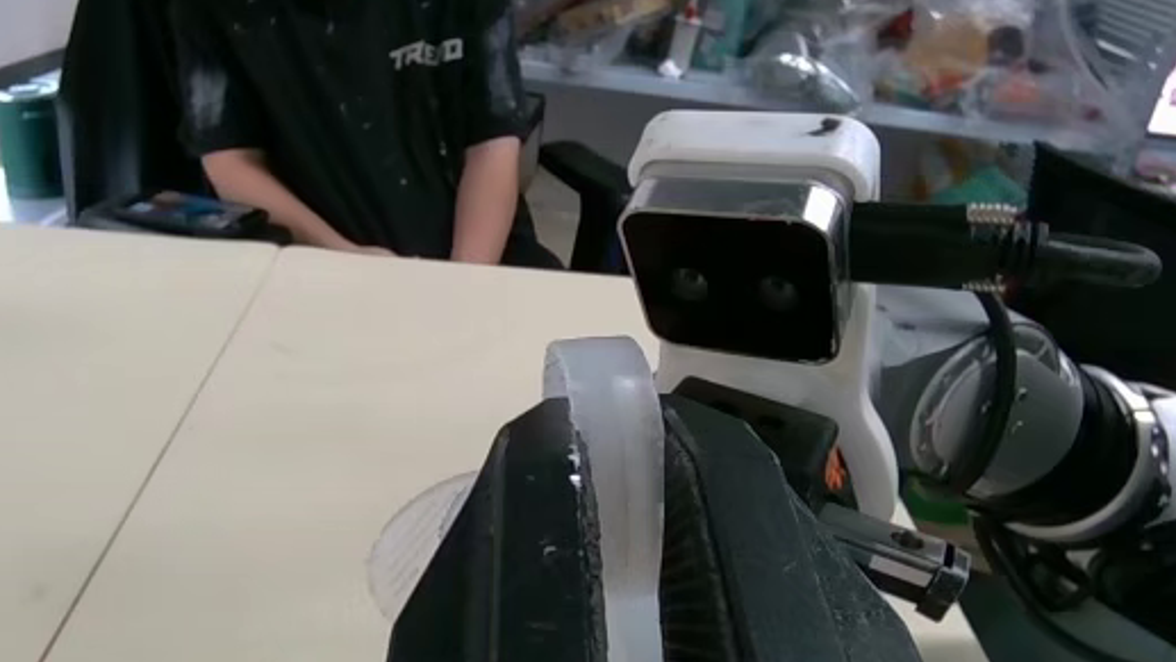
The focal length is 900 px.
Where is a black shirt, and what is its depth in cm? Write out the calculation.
Location: (344, 60)
Opposite edges: (184, 92), (517, 64)
Span in the image = √((517 − 184)² + (92 − 64)²) = 334 px
Real span ≈ 38.6 cm
Distance from the camera = focal length × real span / span in the image = 900 × 38.6 / 334 = 104.0 cm
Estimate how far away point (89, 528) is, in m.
0.376
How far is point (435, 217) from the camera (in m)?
1.080
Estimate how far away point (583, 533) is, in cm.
7.1
